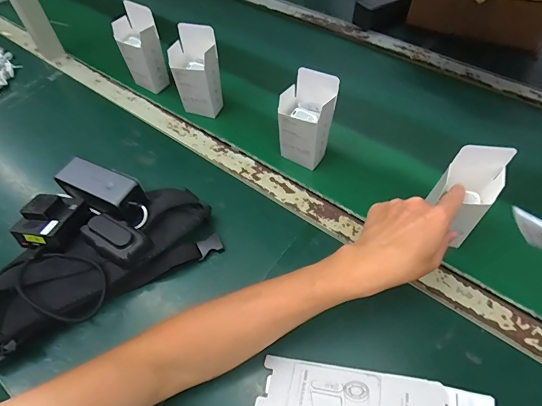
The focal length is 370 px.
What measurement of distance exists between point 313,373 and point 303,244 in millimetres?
173

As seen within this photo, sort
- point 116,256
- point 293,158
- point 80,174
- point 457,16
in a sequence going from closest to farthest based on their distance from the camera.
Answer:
point 116,256
point 80,174
point 293,158
point 457,16

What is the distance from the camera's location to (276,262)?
0.506 metres

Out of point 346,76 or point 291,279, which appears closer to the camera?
point 291,279

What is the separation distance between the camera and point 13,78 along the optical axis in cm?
70.8

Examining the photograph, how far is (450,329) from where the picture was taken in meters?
0.448

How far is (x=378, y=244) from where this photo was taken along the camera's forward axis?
14.84 inches

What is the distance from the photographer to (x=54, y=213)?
1.609ft

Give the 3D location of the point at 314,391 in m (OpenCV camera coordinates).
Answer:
(0.046, 0.202, 0.392)

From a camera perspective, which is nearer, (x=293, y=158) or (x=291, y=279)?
(x=291, y=279)

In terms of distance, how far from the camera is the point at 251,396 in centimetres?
41.0

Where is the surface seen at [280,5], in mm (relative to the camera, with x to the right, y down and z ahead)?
(23, -475, 880)

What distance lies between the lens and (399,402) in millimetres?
363

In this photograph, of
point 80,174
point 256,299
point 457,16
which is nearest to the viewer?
point 256,299

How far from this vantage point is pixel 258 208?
21.57 inches

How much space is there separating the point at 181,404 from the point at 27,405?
0.165m

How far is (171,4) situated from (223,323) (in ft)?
2.938

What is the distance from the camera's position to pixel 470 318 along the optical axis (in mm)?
453

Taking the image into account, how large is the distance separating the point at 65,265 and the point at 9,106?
39.0cm

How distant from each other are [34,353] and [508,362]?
22.03 inches

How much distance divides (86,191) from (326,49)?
0.560 m

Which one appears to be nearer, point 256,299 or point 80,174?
point 256,299

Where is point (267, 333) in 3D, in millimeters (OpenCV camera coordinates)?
(-4, 138, 383)
